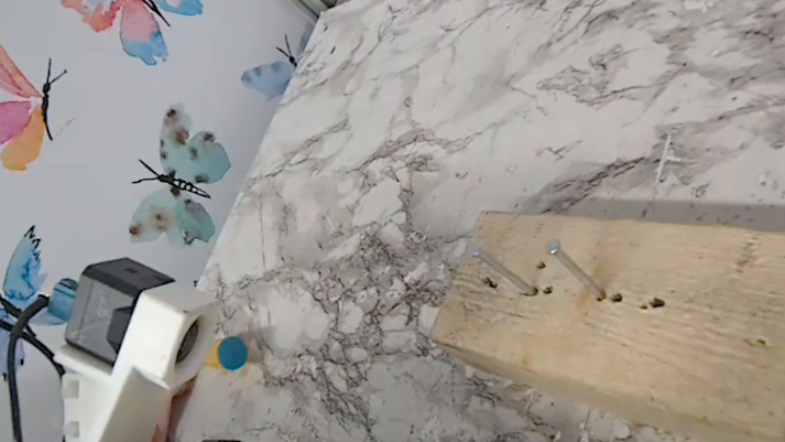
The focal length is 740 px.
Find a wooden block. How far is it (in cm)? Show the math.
Pixel: (736, 364)
Opposite edges: (625, 417), (687, 225)
Apparent size = √((687 − 625)² + (417 − 225)²) = 202 px
Actual size ≈ 8.4 cm
Distance from the camera = focal length × actual size ÷ apparent size = 740 × 8.4 ÷ 202 = 30.8 cm
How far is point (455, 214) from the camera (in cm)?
51.9
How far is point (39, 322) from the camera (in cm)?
75.4
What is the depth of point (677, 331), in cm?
31.0
